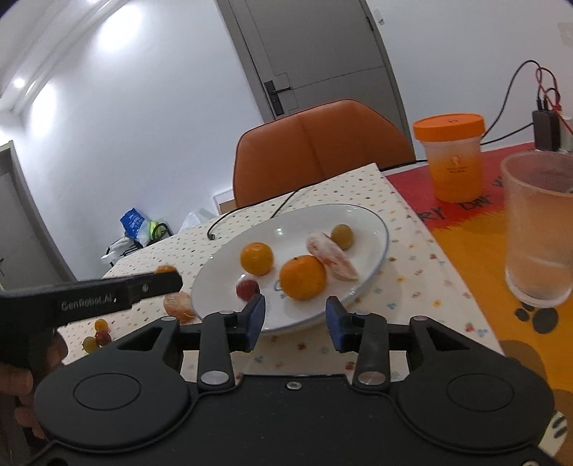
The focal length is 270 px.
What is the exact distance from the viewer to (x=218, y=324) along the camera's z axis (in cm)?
8.7

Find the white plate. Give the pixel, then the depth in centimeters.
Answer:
(369, 222), 27.0 centimeters

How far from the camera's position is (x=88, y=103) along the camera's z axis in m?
1.47

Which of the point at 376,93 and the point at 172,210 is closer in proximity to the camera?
the point at 376,93

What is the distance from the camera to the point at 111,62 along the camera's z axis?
1332 mm

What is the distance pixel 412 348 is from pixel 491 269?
0.18 m

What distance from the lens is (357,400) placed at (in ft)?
0.16

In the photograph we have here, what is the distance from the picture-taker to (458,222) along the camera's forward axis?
0.891 ft

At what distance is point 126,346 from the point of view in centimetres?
6.8

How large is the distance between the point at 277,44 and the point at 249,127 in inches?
22.67

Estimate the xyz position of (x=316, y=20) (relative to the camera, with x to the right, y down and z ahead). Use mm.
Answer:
(136, -1337, 1250)

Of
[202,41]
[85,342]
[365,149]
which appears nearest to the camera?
[85,342]

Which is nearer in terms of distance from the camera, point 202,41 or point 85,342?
point 85,342

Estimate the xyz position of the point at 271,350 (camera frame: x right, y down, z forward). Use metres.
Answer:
(-0.019, 0.093, 0.208)

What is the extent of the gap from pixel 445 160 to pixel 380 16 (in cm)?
147.1

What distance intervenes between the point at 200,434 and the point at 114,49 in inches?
92.10

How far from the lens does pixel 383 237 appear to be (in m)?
0.23

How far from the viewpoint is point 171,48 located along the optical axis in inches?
52.48
